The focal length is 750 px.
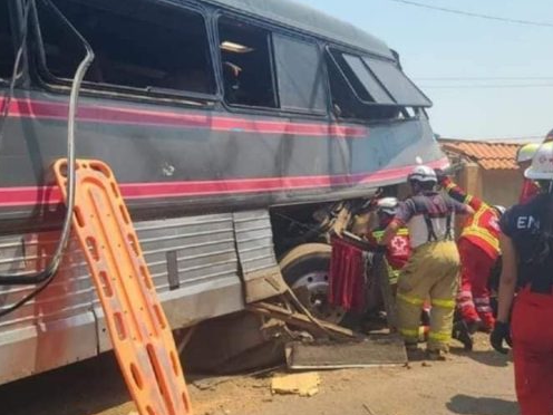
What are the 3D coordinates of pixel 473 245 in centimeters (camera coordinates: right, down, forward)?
(178, 35, 681)

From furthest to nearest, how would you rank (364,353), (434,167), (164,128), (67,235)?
(434,167)
(364,353)
(164,128)
(67,235)

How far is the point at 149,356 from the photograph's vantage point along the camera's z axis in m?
3.88

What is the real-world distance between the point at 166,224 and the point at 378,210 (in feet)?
8.50

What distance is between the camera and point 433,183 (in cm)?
628

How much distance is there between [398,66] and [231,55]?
2732 mm

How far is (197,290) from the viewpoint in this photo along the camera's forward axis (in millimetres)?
4817

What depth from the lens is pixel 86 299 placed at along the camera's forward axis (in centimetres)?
402

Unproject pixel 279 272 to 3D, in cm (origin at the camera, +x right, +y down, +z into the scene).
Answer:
(2, 48, 553)

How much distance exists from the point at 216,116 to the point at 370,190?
2.12 m

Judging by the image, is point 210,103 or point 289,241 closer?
point 210,103

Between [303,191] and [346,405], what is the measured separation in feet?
5.80

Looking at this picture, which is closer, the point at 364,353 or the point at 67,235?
the point at 67,235

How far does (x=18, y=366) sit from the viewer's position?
3632 millimetres

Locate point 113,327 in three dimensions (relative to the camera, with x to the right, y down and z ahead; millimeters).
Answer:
(-812, 596, 3712)

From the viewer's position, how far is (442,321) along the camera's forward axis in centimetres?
611

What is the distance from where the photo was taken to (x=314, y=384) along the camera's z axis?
528 centimetres

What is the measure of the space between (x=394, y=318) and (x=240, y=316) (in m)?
1.51

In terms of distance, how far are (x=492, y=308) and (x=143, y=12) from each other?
14.2ft

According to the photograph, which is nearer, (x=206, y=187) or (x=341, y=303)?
(x=206, y=187)

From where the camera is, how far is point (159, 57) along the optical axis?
224 inches

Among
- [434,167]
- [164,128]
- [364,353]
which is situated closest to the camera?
[164,128]

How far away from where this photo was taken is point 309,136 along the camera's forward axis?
236 inches
